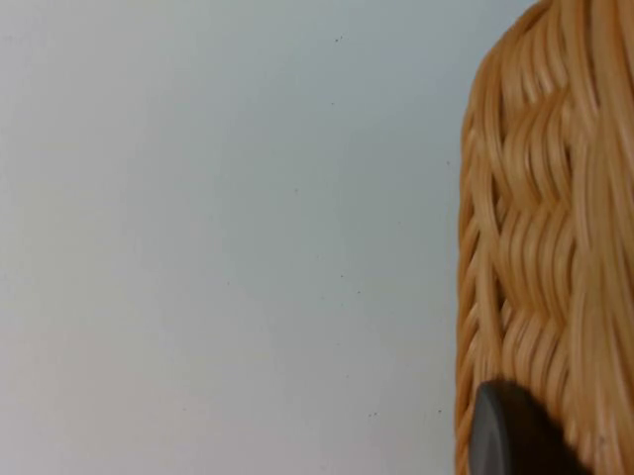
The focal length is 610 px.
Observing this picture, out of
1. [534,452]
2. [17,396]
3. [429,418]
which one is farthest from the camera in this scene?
[429,418]

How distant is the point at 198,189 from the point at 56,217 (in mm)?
59

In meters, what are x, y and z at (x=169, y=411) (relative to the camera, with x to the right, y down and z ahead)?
(-0.061, 0.066, 0.247)

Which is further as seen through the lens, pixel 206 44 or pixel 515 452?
pixel 206 44

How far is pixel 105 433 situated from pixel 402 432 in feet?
0.423

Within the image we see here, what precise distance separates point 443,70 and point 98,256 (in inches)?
8.26

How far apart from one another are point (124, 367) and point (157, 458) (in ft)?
0.125

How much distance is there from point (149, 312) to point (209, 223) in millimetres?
47

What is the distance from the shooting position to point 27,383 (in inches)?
9.10

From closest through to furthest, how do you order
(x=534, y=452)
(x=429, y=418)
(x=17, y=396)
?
1. (x=534, y=452)
2. (x=17, y=396)
3. (x=429, y=418)

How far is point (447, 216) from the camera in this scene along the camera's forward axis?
31.8 cm

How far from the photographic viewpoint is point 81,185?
256mm

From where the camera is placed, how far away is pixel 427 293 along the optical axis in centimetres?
30.3

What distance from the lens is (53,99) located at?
0.853 feet

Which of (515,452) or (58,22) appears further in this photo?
(58,22)

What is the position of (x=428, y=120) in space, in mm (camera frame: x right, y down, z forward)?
(58, -69, 329)

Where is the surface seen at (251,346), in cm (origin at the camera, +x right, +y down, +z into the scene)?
(-3.0, 4.3, 26.5)

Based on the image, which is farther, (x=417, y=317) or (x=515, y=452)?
(x=417, y=317)

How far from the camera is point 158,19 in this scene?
28.6 cm

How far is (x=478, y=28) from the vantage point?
0.358m

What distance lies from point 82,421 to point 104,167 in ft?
0.341

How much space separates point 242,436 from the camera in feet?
0.835

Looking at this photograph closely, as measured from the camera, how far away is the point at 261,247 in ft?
0.911
